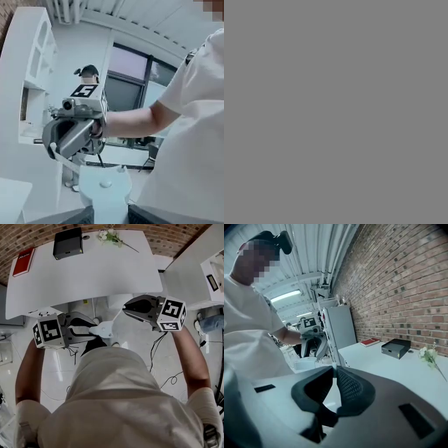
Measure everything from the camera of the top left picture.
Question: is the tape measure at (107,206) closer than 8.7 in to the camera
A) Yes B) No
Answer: A) Yes

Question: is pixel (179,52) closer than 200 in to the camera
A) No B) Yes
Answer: B) Yes

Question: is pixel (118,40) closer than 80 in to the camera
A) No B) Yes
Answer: A) No

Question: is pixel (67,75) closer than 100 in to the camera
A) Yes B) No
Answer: A) Yes

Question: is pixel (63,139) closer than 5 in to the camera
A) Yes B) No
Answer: B) No

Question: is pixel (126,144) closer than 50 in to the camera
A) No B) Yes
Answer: A) No

